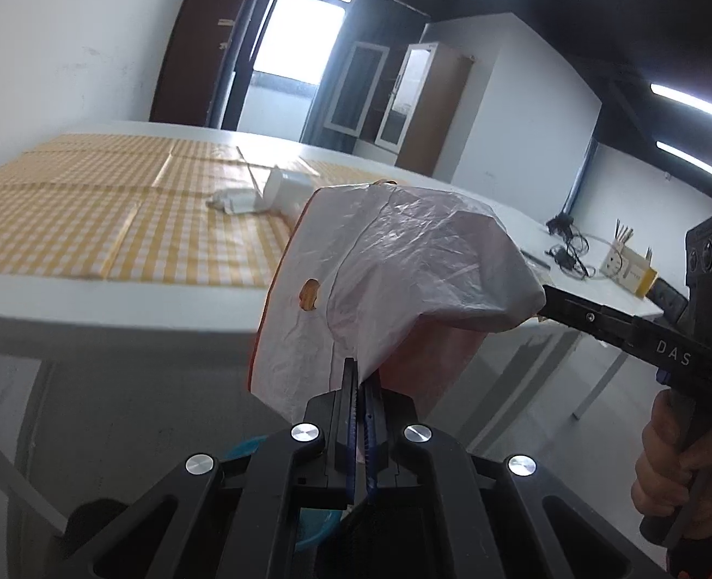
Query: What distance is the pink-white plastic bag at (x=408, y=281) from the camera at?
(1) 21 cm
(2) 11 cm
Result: 2
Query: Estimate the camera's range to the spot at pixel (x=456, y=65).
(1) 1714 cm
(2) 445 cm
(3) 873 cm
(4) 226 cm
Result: 4
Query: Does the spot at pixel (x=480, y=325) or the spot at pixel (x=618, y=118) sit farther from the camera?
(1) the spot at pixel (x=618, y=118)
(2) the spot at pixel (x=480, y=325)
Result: 1
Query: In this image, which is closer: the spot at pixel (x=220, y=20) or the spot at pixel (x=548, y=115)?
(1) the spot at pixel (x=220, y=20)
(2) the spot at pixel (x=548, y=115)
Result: 1
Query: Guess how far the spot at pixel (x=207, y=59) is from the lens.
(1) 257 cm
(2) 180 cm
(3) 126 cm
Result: 2
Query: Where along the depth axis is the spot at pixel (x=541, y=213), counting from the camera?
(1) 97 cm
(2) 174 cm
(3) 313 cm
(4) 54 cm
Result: 3
